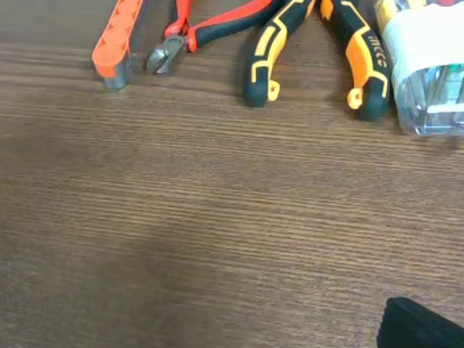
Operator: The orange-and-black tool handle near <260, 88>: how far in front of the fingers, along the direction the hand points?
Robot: 15.6cm
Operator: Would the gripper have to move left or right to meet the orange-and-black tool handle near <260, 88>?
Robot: right
